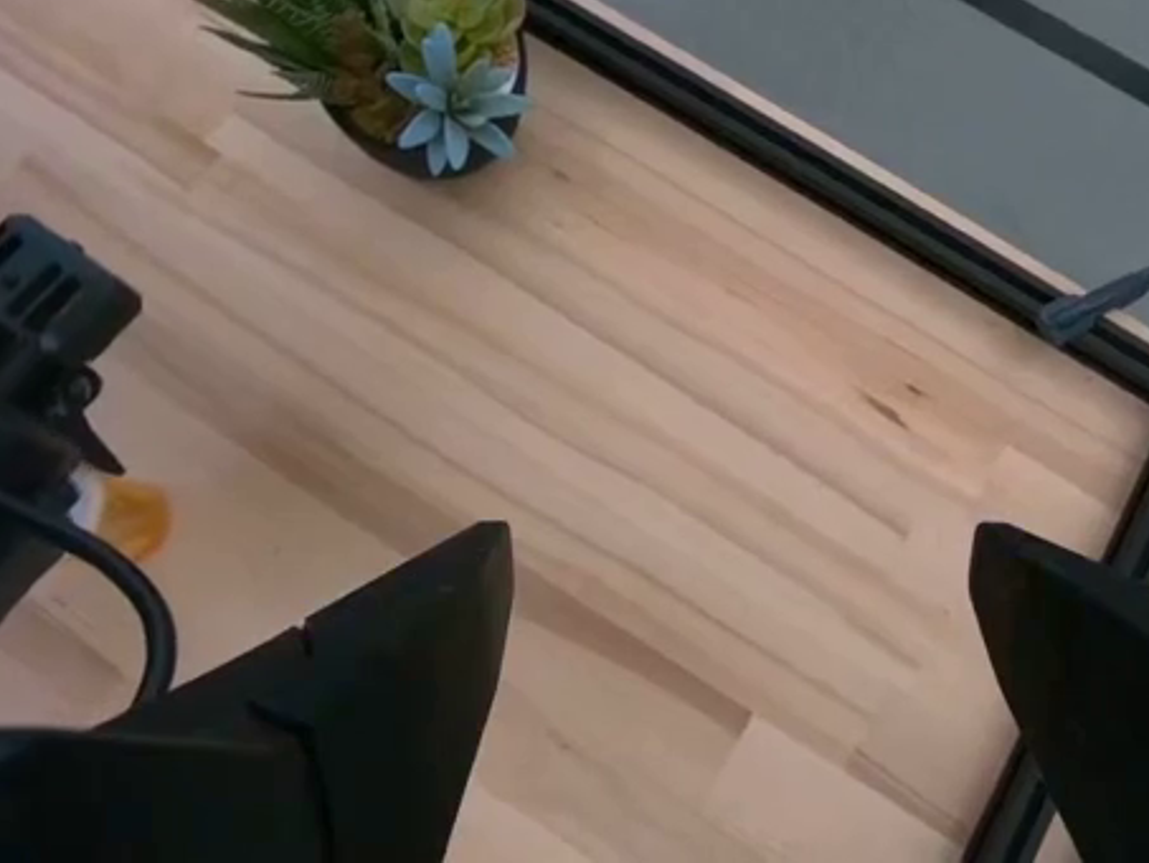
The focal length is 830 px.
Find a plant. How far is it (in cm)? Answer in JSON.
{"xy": [462, 100], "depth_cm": 36.7}
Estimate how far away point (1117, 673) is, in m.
0.078
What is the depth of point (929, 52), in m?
1.500
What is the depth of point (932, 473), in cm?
42.8
